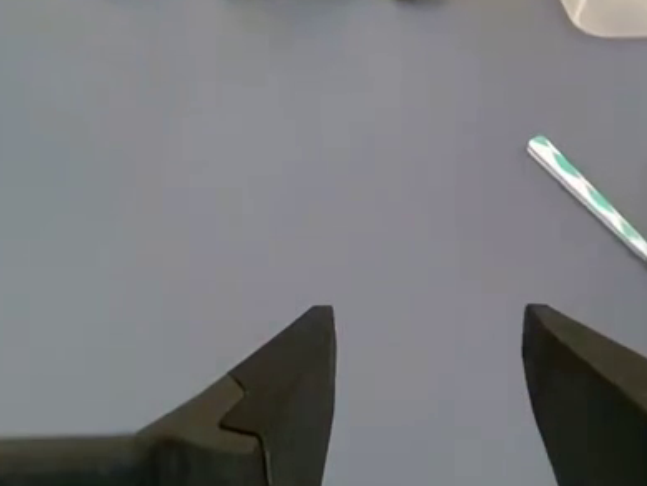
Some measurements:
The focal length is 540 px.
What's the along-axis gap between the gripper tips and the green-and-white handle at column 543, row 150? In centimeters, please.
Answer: 23.9 cm.
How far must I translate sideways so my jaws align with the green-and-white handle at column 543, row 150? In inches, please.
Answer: 3.7 in to the right.
